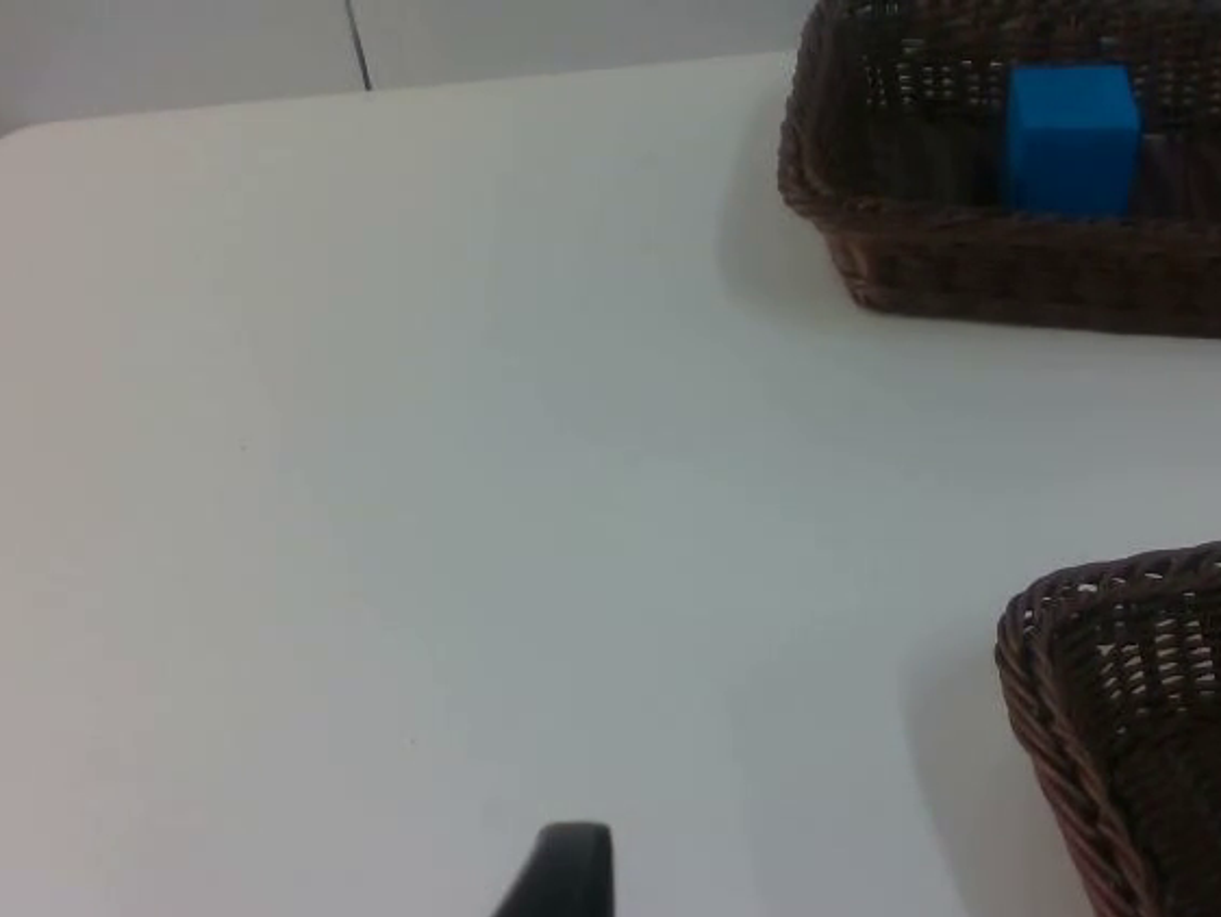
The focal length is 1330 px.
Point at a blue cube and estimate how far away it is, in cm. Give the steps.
Location: (1074, 133)
Opposite edges: (1004, 136), (1138, 145)
Span in pixels = sqrt((1138 - 1004)^2 + (145 - 136)^2) = 134 px
Real span ≈ 5.6 cm
Depth = focal length * real span / span in pixels = 1330 * 5.6 / 134 = 55.6 cm
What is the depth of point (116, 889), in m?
0.437
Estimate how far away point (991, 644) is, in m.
0.483
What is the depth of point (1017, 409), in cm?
56.0
